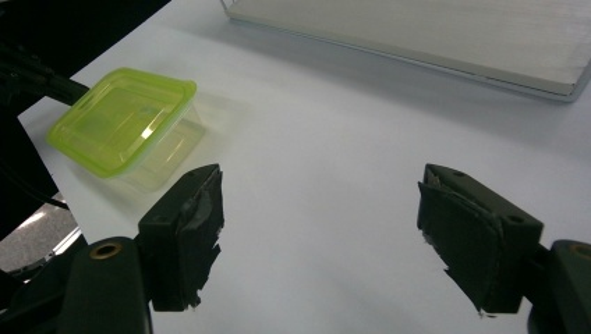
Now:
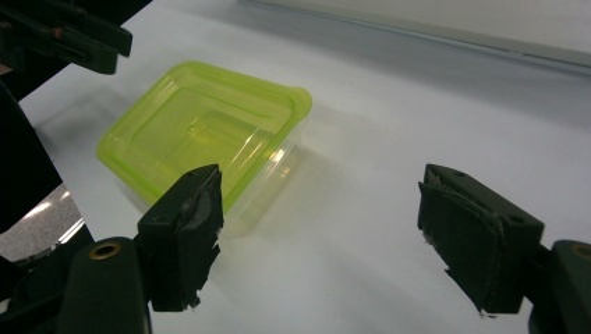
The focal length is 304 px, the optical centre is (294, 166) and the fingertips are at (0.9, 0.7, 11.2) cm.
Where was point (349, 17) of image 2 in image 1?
[333, 39]
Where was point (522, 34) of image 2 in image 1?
[486, 60]
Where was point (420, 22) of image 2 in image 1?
[397, 47]
